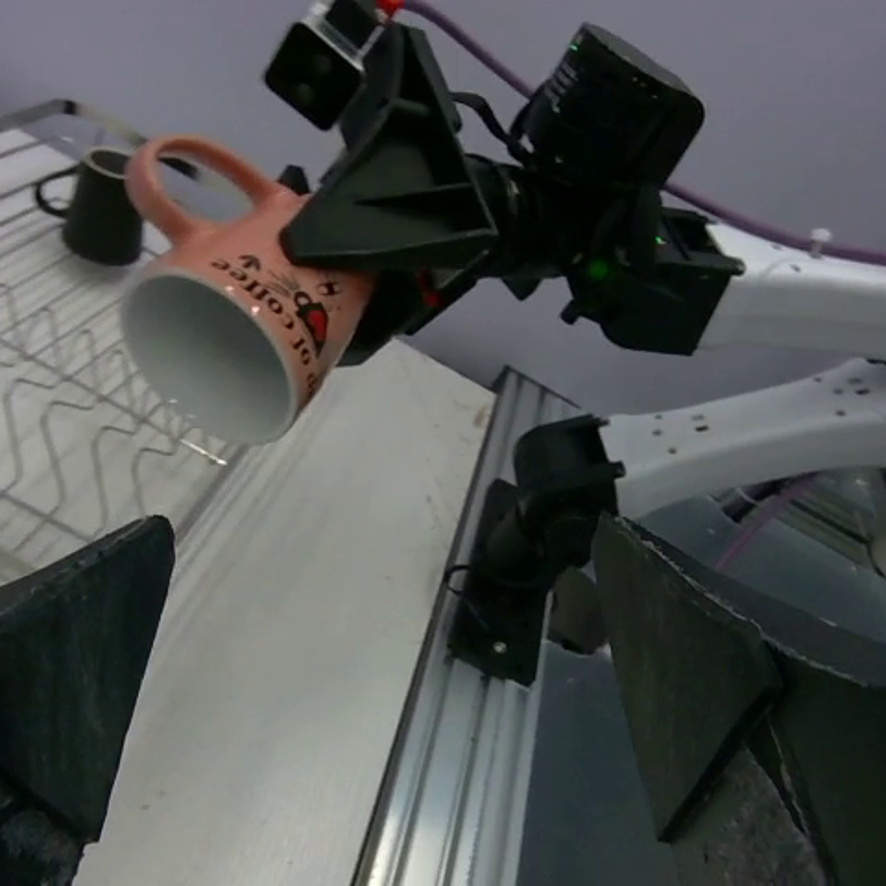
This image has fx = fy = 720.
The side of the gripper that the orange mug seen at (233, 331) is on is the left.
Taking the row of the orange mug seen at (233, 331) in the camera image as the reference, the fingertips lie below it.
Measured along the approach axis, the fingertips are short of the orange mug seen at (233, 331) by 106 mm.
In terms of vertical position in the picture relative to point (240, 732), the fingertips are further up.
